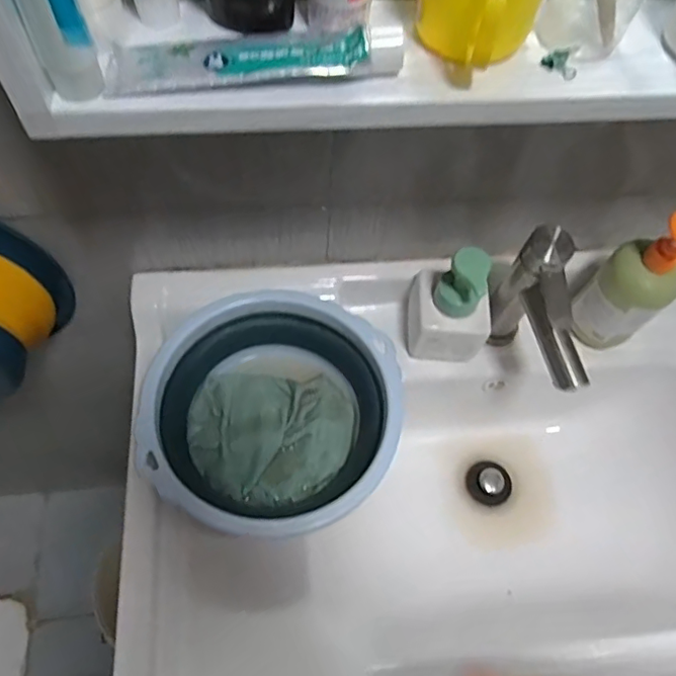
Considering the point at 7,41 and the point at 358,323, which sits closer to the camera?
the point at 7,41

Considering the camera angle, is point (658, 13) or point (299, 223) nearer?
point (658, 13)

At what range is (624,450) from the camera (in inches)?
26.81

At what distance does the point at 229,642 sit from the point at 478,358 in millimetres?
388

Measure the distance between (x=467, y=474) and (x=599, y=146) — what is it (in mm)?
416

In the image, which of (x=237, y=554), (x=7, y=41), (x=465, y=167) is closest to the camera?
(x=7, y=41)

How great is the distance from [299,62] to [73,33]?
0.12 metres

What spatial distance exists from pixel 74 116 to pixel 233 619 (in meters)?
0.42

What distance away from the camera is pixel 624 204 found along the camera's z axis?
2.148 feet

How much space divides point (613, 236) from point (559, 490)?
31.1 centimetres

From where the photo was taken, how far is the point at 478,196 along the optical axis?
649 mm

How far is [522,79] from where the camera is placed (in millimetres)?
343

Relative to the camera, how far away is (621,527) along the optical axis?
26.45 inches

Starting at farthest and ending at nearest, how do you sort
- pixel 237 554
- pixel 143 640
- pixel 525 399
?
pixel 525 399 → pixel 237 554 → pixel 143 640

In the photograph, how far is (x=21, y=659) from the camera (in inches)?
45.31

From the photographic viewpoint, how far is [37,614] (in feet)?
3.92

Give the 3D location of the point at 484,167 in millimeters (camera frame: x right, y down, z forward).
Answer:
(163, -190, 639)

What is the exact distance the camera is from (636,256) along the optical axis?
22.08 inches

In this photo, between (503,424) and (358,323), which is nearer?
(358,323)

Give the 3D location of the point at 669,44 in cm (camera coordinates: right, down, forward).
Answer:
(20.9, -18.5, 36.2)

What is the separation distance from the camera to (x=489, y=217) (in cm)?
65.5

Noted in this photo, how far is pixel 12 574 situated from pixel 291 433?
1.15 meters

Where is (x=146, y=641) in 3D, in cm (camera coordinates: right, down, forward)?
(-16.2, 25.7, 48.5)
